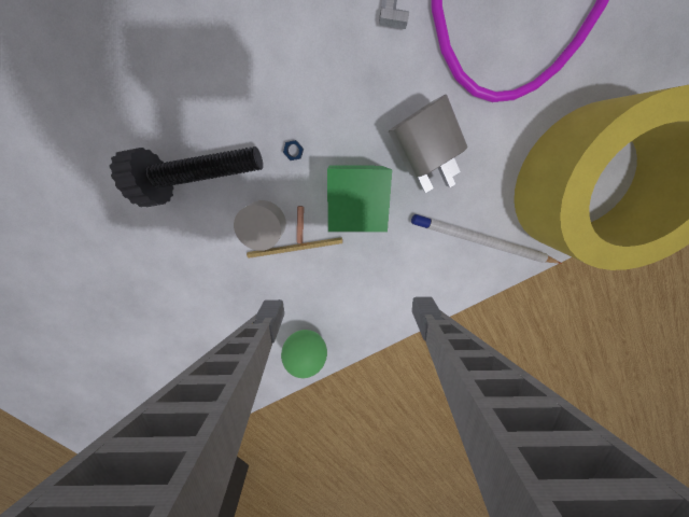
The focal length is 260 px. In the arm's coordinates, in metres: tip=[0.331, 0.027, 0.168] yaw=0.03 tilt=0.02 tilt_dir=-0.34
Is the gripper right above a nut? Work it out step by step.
Nut: at (286, 150)
Going straight down, the gripper lands at: (344, 237)
Gap right in the picture ≈ -0.040 m
Gap up in the picture ≈ 0.070 m
Picture right, in the arm's axes = (cos(yaw), sin(yaw)) = (cos(0.03), sin(0.03)) = (1.000, 0.030)
Picture up, in the arm's axes = (-sin(yaw), cos(yaw)) = (-0.030, 1.000)
Move = gap right × picture right + gap up × picture up = -0.040 × (1.000, 0.030) + 0.070 × (-0.030, 1.000) = (-0.042, 0.069) m
New position = tip + move = (0.331, 0.027) + (-0.042, 0.069) = (0.289, 0.096) m
Length of the move = √((-0.042)² + 0.069²) = 0.081 m
Lined up (within 0.02 m)? 0.081 ≥ 0.02, so no
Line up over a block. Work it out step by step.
Block: at (359, 198)
Going straight down, the gripper lands at: (344, 237)
Gap right in the picture ≈ 0.010 m
Gap up in the picture ≈ 0.040 m
Picture right, in the arm's axes = (cos(yaw), sin(yaw)) = (cos(0.03), sin(0.03)) = (1.000, 0.030)
Picture up, in the arm's axes = (-sin(yaw), cos(yaw)) = (-0.030, 1.000)
Move = gap right × picture right + gap up × picture up = 0.010 × (1.000, 0.030) + 0.040 × (-0.030, 1.000) = (0.009, 0.040) m
New position = tip + move = (0.331, 0.027) + (0.009, 0.040) = (0.340, 0.067) m
Length of the move = √(0.009² + 0.040²) = 0.041 m
Lined up before the move (within 0.02 m)? 0.041 ≥ 0.02, so no
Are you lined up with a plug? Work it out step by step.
Plug: at (431, 142)
Going straight down, the gripper lands at: (344, 237)
Gap right in the picture ≈ 0.055 m
Gap up in the picture ≈ 0.072 m
Picture right, in the arm's axes = (cos(yaw), sin(yaw)) = (cos(0.03), sin(0.03)) = (1.000, 0.030)
Picture up, in the arm's axes = (-sin(yaw), cos(yaw)) = (-0.030, 1.000)
Move = gap right × picture right + gap up × picture up = 0.055 × (1.000, 0.030) + 0.072 × (-0.030, 1.000) = (0.053, 0.074) m
New position = tip + move = (0.331, 0.027) + (0.053, 0.074) = (0.384, 0.101) m
Length of the move = √(0.053² + 0.074²) = 0.091 m
Lined up (within 0.02 m)? 0.091 ≥ 0.02, so no
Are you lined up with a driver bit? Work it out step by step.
Driver bit: at (299, 224)
Going straight down, the gripper lands at: (344, 237)
Gap right in the picture ≈ -0.037 m
Gap up in the picture ≈ 0.014 m
Picture right, in the arm's axes = (cos(yaw), sin(yaw)) = (cos(0.03), sin(0.03)) = (1.000, 0.030)
Picture up, in the arm's axes = (-sin(yaw), cos(yaw)) = (-0.030, 1.000)
Move = gap right × picture right + gap up × picture up = -0.037 × (1.000, 0.030) + 0.014 × (-0.030, 1.000) = (-0.037, 0.013) m
New position = tip + move = (0.331, 0.027) + (-0.037, 0.013) = (0.294, 0.040) m
Length of the move = √((-0.037)² + 0.013²) = 0.039 m
Lined up (within 0.02 m)? 0.039 ≥ 0.02, so no
